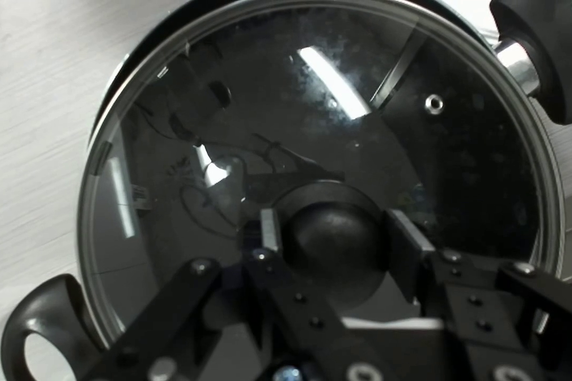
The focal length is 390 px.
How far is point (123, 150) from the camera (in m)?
0.20
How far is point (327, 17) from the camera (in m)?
0.19
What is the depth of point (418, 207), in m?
0.20
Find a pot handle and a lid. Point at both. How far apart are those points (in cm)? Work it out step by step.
Pot handle: pixel (536, 23), depth ≈ 20.6 cm
Lid: pixel (293, 94), depth ≈ 19.6 cm
Offset across the image ≈ 13.5 cm
Depth offset = 20.6 - 19.6 = 1.0 cm
Total distance = √(offset across the image² + depth offset²) = √(13.5² + 1.0²) = 13.5 cm
